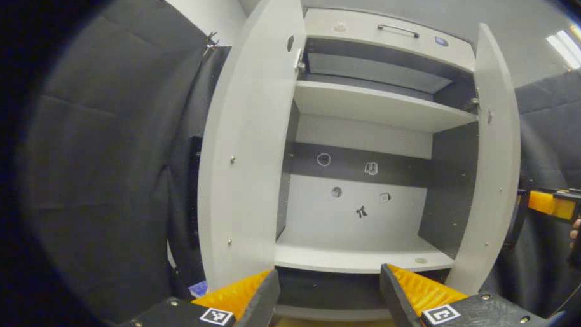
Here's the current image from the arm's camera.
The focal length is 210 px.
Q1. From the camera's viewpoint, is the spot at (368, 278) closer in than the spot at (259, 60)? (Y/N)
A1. N.

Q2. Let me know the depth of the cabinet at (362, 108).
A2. 53.6cm.

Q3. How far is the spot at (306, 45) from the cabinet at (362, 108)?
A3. 26.9cm.

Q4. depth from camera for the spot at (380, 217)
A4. 65.6cm.

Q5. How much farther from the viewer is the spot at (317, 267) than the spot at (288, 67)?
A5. 5.7cm.

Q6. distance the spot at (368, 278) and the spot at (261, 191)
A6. 61.3cm.

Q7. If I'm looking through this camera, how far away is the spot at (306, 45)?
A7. 49.3cm.

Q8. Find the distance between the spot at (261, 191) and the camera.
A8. 31.9cm.

